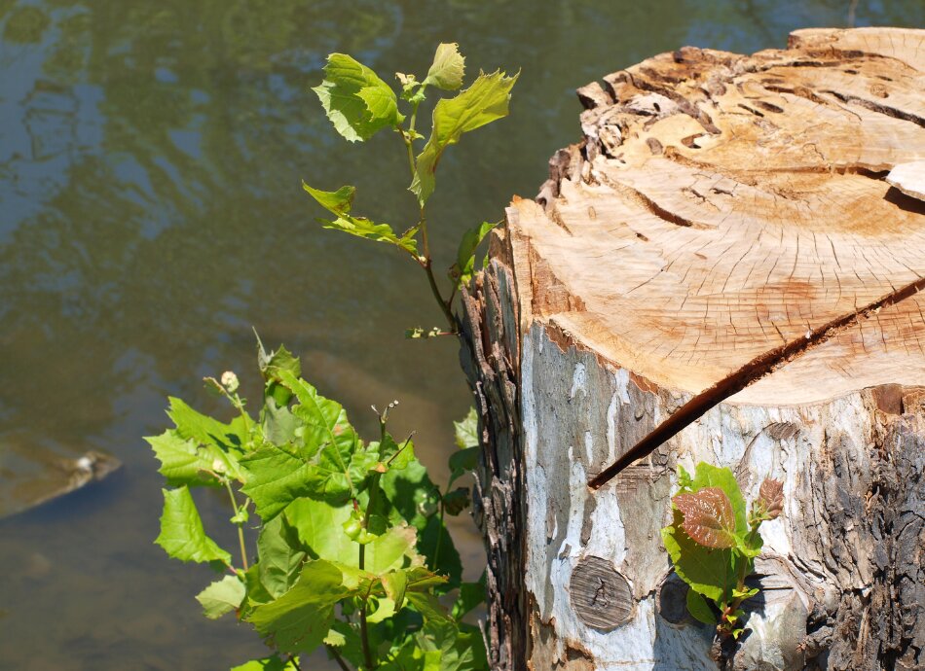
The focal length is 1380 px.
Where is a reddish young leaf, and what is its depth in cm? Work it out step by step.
Location: (708, 517)
Edges: (688, 494), (731, 547)
Size in the image = sqrt((731 - 688)^2 + (547 - 494)^2) = 68 px
Actual size: about 4.8 cm
Depth = focal length * actual size / size in the image = 1380 * 4.8 / 68 = 97.4 cm
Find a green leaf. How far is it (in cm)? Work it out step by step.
Location: (341, 546)
Edges: (285, 515), (421, 563)
Size in the image = sqrt((421 - 285)^2 + (563 - 515)^2) = 144 px
Actual size: about 12.9 cm
Depth = focal length * actual size / size in the image = 1380 * 12.9 / 144 = 123.6 cm
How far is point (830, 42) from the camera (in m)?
1.711
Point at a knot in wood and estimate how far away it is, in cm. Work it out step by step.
Location: (600, 594)
Edges: (583, 558), (615, 626)
Size in the image = sqrt((615 - 583)^2 + (626 - 558)^2) = 75 px
Actual size: about 5.8 cm
Depth = focal length * actual size / size in the image = 1380 * 5.8 / 75 = 106.7 cm
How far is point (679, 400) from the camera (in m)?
1.055
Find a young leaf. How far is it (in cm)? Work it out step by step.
Location: (461, 123)
Edges: (409, 188), (502, 72)
Size in the image = sqrt((502 - 409)^2 + (188 - 72)^2) = 149 px
Actual size: about 13.1 cm
Depth = focal length * actual size / size in the image = 1380 * 13.1 / 149 = 121.3 cm
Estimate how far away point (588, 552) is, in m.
1.069
